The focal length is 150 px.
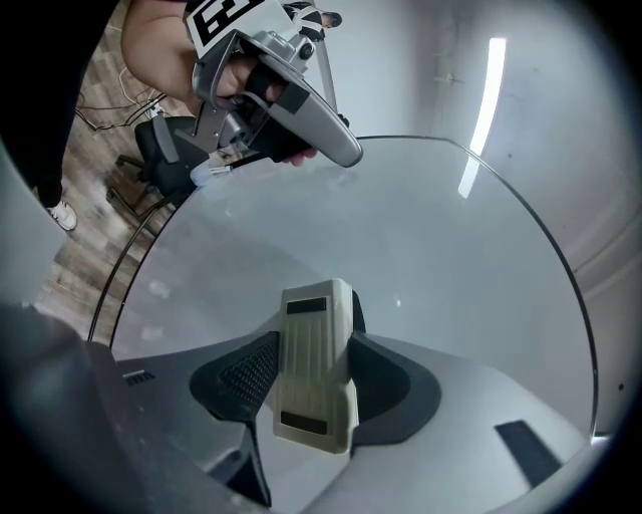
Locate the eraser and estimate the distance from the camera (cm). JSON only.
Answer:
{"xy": [315, 366], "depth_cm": 9.1}

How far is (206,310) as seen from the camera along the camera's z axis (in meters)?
0.161

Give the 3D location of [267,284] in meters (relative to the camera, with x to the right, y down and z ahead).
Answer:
(-0.059, 0.031, 0.159)

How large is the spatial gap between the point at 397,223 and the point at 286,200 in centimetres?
16.6

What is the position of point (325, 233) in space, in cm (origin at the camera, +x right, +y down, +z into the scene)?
(0.6, -2.7, 17.7)

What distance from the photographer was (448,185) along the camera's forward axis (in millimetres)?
177

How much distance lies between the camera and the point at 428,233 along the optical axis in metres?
0.146

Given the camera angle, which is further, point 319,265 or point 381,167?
point 381,167

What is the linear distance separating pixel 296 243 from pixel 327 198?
3.31 inches

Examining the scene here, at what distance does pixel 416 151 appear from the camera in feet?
0.797

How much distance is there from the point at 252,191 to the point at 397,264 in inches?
11.17

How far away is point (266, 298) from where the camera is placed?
151mm

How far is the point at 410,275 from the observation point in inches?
5.05

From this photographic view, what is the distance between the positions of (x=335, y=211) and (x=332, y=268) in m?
0.082

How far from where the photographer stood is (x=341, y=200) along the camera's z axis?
0.201m

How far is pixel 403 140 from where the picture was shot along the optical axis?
27.7cm

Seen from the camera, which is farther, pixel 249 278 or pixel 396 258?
pixel 249 278

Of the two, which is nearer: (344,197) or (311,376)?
(311,376)
